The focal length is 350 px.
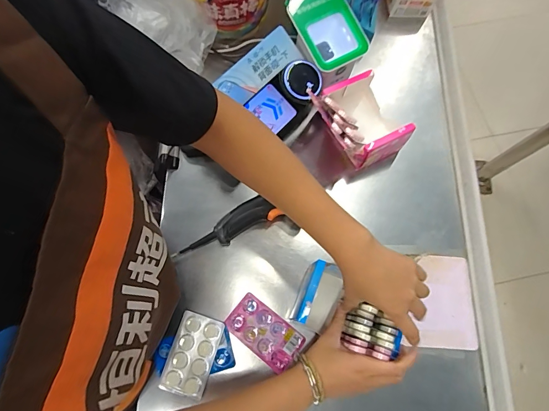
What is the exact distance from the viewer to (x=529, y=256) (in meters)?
1.478

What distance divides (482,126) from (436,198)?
1.232 metres

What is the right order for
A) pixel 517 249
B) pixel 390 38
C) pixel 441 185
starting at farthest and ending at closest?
1. pixel 517 249
2. pixel 390 38
3. pixel 441 185

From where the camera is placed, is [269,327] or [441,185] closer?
[269,327]

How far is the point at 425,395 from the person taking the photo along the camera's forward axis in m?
0.537

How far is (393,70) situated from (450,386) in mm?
553

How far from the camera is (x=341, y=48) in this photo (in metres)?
0.653

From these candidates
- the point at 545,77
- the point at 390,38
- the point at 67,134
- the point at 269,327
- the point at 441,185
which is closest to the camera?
the point at 67,134

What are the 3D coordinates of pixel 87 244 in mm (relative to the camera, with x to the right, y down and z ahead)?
(-142, 30, 257)

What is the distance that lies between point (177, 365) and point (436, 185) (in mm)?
514

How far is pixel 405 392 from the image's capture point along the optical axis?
53.5 centimetres

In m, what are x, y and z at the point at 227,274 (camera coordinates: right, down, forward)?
(-0.078, 0.112, 0.564)

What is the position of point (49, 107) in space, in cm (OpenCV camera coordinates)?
(-15.0, -6.5, 22.4)

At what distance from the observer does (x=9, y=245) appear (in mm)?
196

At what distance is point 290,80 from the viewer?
1.970ft

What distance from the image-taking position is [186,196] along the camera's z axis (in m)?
0.598

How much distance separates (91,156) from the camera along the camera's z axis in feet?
0.866

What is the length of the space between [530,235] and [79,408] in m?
1.697

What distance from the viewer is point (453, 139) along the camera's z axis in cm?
66.0

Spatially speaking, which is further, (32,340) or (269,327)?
(269,327)

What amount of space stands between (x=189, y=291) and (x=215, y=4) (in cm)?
46.8

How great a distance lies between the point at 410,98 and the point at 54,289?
67.2 cm

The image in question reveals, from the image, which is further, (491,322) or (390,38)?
(390,38)
